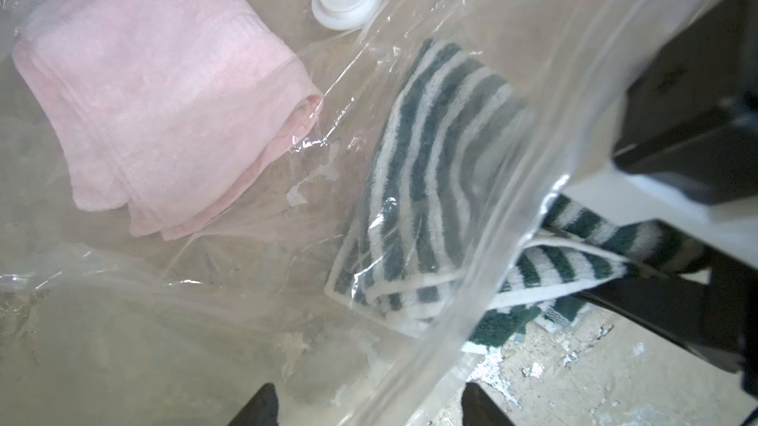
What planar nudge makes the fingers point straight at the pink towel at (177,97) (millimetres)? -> left by 151 millimeters and up by 84 millimeters
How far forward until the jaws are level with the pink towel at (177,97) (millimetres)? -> ~178 millimeters
